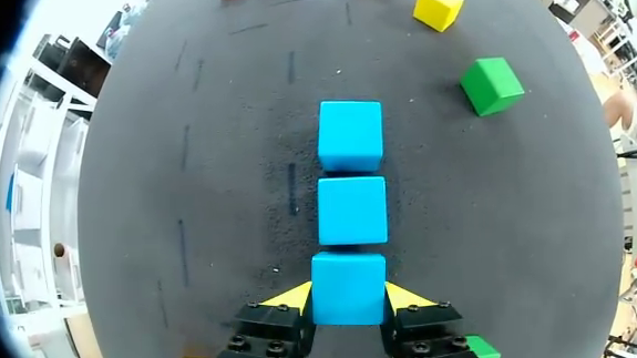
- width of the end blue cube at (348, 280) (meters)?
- Something like 0.030 m.
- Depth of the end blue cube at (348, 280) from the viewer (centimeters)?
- Approximately 8.9 cm.
